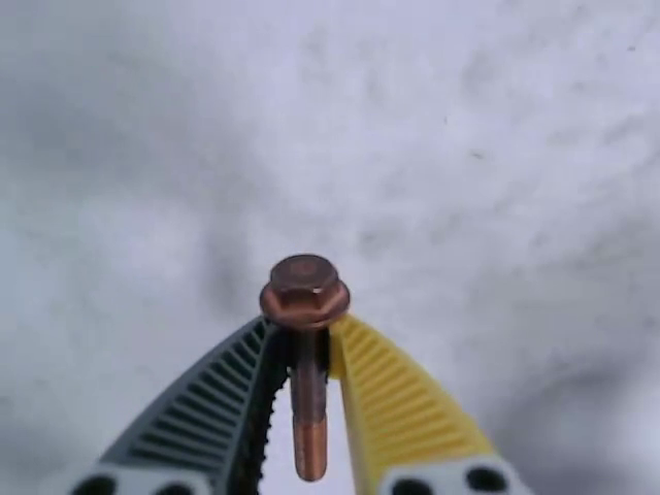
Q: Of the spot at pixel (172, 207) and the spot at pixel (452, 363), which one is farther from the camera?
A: spot at pixel (452, 363)
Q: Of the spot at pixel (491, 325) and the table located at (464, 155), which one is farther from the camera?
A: spot at pixel (491, 325)
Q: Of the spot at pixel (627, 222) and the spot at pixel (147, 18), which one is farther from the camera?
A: spot at pixel (627, 222)
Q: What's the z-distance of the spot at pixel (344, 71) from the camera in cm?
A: 12.7
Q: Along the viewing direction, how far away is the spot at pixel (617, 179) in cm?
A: 14.3
